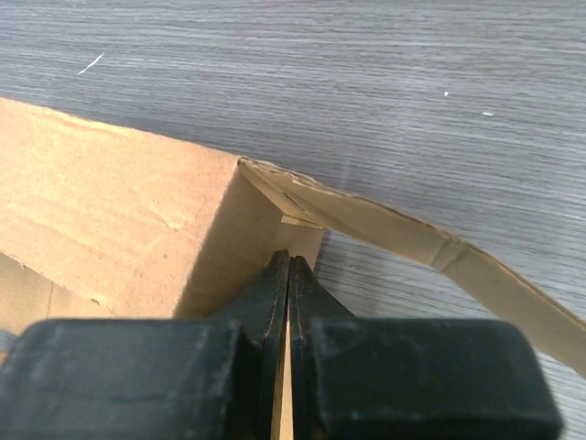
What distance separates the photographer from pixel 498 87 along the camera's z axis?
16.8 centimetres

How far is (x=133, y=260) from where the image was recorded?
0.314 ft

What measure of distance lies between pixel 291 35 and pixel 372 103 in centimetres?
6.3

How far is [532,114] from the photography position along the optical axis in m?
0.163

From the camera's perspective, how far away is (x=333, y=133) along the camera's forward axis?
0.192 meters

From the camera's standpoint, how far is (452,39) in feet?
0.578

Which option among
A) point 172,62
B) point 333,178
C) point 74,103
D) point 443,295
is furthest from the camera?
point 74,103

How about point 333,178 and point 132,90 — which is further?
point 132,90

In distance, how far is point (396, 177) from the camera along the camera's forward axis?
0.592 ft

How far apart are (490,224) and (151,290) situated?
0.488 feet

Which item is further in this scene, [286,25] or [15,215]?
[286,25]

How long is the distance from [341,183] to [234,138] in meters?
0.070

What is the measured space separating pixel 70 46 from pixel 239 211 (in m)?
0.244

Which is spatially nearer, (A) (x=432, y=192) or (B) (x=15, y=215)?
(B) (x=15, y=215)

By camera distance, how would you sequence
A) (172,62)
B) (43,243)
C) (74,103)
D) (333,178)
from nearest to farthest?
(43,243) < (333,178) < (172,62) < (74,103)

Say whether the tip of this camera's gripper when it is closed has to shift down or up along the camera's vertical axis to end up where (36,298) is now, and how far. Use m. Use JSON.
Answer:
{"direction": "down", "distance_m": 0.036}

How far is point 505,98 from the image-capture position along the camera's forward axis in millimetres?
167

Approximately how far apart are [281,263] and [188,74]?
15.3cm

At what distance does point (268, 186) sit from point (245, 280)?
0.111ft

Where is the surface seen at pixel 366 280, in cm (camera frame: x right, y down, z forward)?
(3.7, 3.1, 18.1)

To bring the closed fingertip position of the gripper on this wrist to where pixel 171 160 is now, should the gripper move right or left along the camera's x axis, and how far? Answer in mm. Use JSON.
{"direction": "left", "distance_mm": 32}

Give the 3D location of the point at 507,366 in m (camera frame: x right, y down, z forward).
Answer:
(0.019, 0.013, 0.032)

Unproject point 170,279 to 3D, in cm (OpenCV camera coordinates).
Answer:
(-3.2, 1.5, 9.2)

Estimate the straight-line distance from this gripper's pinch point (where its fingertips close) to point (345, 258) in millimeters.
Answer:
46

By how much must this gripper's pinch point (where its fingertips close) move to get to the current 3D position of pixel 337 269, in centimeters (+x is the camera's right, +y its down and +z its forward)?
(2.5, 0.8, 3.7)

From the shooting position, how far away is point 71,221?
105mm

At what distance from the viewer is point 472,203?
0.169 m
